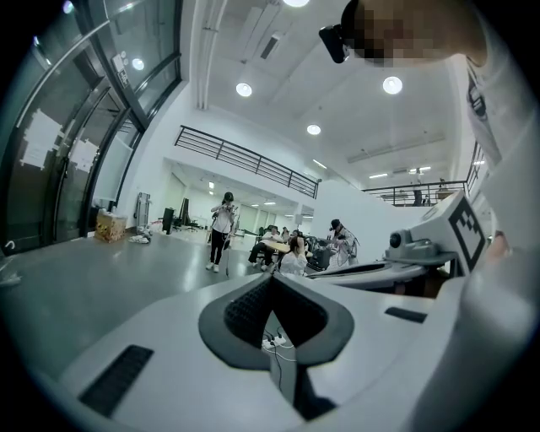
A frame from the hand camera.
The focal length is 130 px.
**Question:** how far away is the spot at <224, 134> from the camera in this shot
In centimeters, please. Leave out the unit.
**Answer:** 433.7

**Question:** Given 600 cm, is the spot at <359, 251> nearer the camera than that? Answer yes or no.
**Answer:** Yes

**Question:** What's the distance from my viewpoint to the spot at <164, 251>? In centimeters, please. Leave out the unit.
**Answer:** 233.2

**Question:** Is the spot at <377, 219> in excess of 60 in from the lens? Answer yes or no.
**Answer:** Yes

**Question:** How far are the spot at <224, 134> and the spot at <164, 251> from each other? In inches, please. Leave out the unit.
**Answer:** 175.3

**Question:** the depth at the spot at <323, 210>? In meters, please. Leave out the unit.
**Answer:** 5.512

